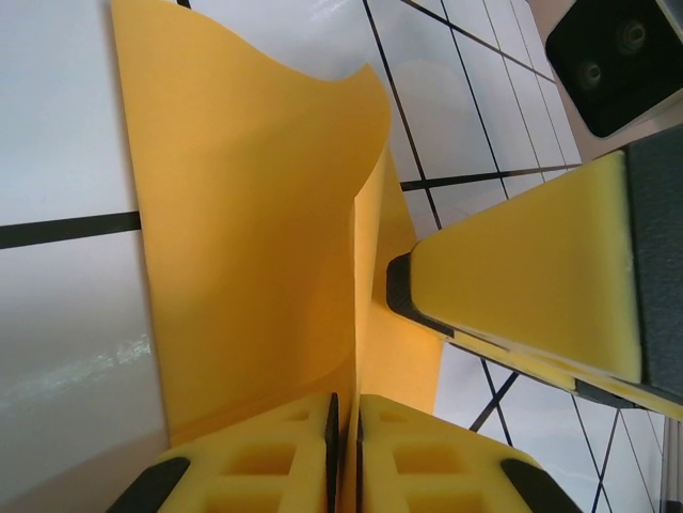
Is the paper near x=256, y=235 less than 5 cm away from where the picture was taken? Reply YES or NO. Answer: NO
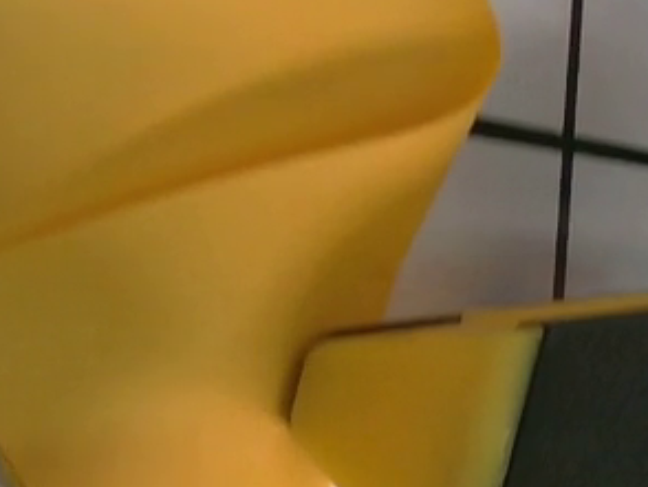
Is the paper near x=150, y=60 less than 5 cm away from where the picture was taken? Reply YES or NO. Answer: NO
